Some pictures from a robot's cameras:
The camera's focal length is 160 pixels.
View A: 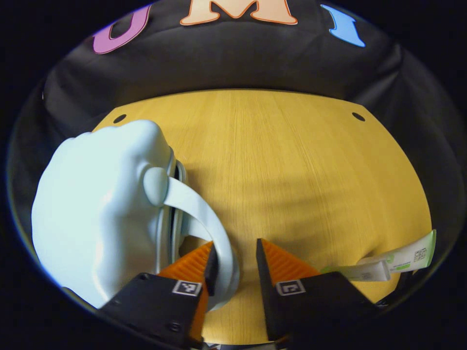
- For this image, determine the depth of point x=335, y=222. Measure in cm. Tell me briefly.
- 20.4 centimetres, roughly.
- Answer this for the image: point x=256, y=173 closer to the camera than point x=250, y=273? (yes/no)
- No
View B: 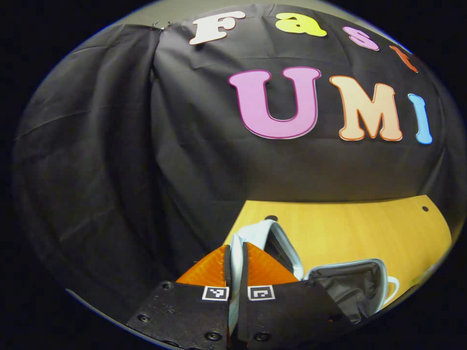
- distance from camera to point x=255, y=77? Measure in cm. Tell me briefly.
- That's 44.5 centimetres.
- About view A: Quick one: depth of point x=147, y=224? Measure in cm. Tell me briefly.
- That's 10.9 centimetres.
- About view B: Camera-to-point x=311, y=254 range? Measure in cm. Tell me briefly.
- Close to 36.6 centimetres.
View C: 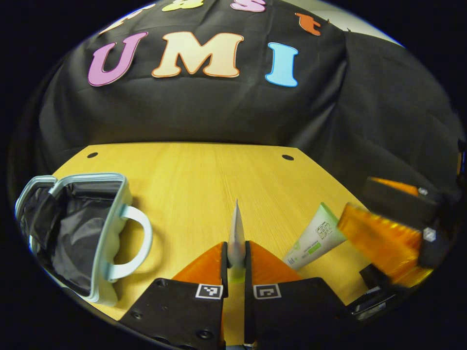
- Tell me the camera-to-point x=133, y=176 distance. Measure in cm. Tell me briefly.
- That's 37.1 centimetres.
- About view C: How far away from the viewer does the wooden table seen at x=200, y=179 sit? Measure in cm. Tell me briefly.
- It's 40.3 centimetres away.
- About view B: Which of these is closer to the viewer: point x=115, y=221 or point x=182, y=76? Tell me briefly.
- The nearer one is point x=115, y=221.
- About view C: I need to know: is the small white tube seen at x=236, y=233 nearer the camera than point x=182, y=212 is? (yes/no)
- Yes
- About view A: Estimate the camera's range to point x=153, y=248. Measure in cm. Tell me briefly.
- 10.9 centimetres from the camera.
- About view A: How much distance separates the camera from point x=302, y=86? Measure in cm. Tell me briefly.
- About 42.6 centimetres.
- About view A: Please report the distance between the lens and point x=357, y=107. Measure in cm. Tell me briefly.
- Estimated at 43.1 centimetres.
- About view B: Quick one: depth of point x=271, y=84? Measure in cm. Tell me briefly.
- 44.2 centimetres.
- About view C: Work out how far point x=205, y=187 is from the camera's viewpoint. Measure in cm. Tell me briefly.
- Roughly 37.8 centimetres from the viewpoint.
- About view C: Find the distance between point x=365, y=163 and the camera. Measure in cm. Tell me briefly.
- The depth is 54.5 centimetres.
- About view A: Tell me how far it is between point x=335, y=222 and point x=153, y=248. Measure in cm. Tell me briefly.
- I get 25.4 centimetres.
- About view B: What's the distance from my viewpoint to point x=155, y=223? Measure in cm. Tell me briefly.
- 62.2 centimetres from the camera.
